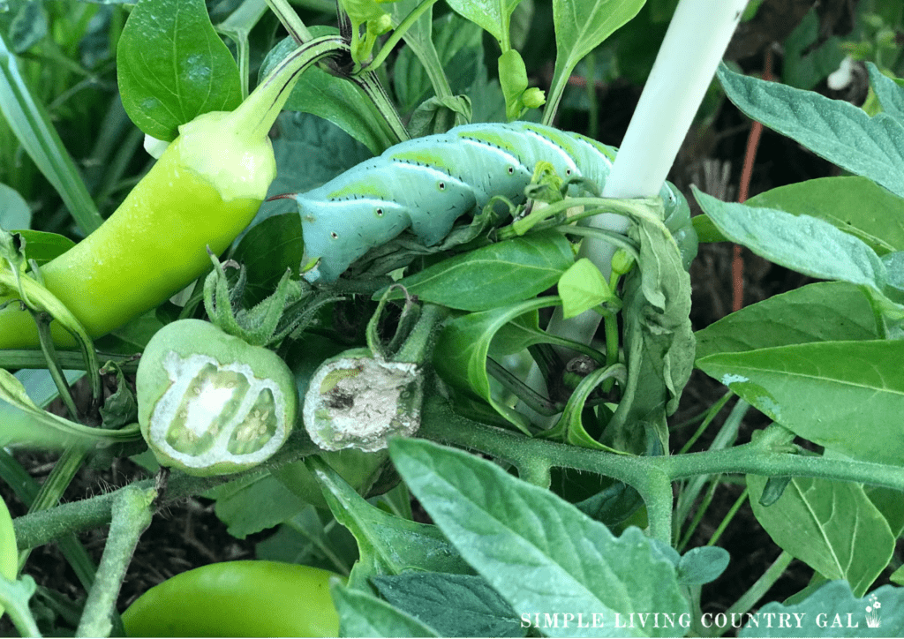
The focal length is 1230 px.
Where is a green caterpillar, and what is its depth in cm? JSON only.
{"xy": [443, 187], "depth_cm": 25.8}
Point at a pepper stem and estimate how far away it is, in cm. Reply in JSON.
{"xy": [282, 85], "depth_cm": 24.3}
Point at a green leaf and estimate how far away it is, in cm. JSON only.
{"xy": [652, 342], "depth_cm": 24.9}
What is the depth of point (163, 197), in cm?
24.6
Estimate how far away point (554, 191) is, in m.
0.240
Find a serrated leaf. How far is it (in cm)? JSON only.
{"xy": [796, 241], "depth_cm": 21.8}
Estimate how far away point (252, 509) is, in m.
0.320
